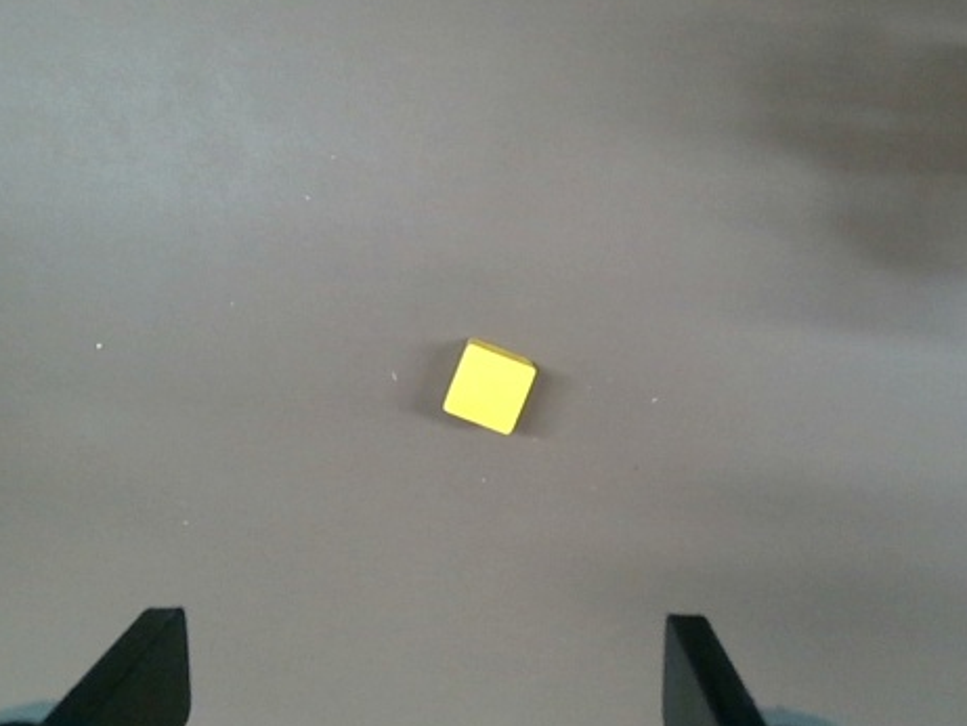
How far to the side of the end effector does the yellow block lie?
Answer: In the left-right direction, the yellow block is displaced from the claw by 1.9 centimeters to the right.
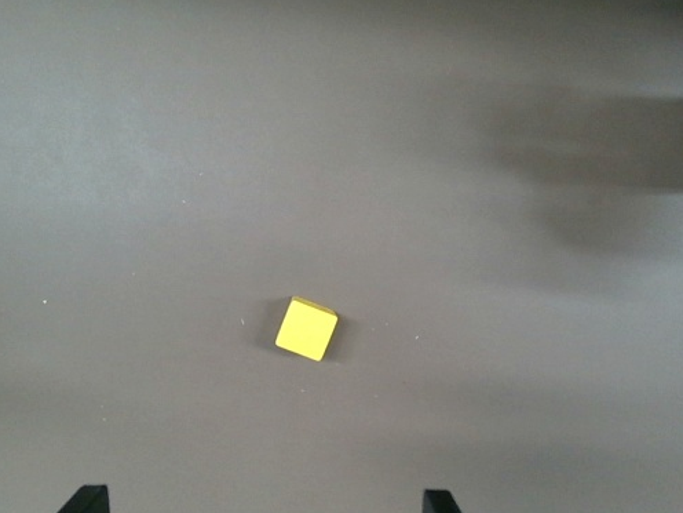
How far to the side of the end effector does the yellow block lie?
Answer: In the left-right direction, the yellow block is displaced from the claw by 1.6 centimeters to the right.
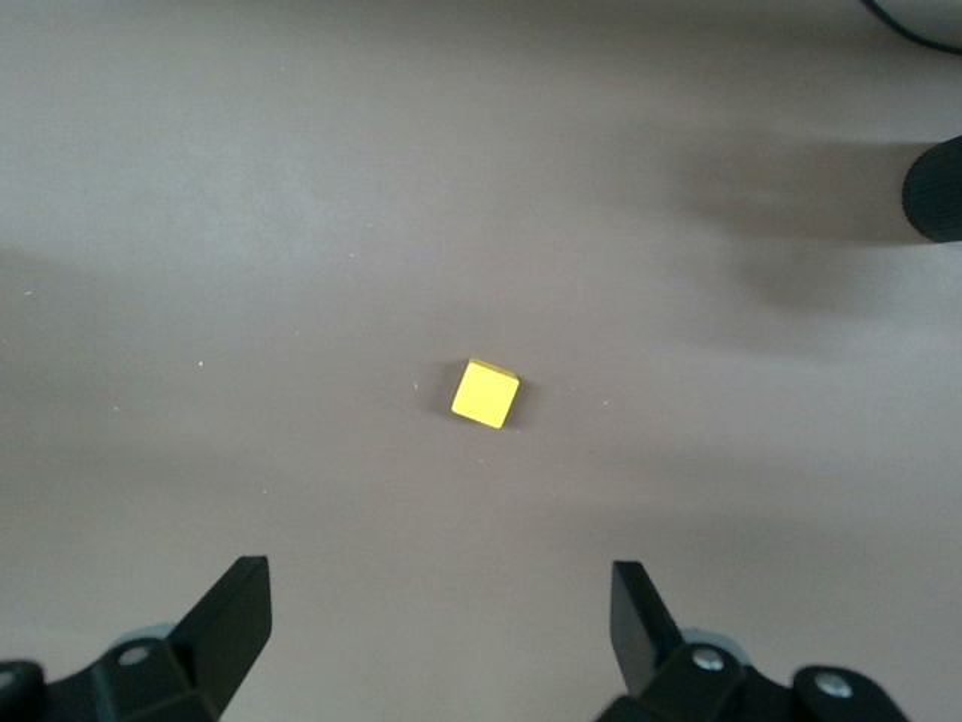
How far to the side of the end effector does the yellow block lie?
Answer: In the left-right direction, the yellow block is displaced from the claw by 1.8 centimeters to the right.
